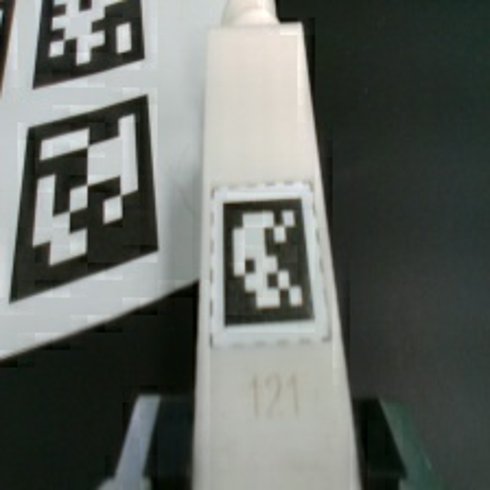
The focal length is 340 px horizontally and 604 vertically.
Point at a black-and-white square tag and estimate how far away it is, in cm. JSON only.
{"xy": [88, 197], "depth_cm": 12.7}
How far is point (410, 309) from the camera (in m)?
0.109
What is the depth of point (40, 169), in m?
0.132
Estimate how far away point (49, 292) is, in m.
0.112
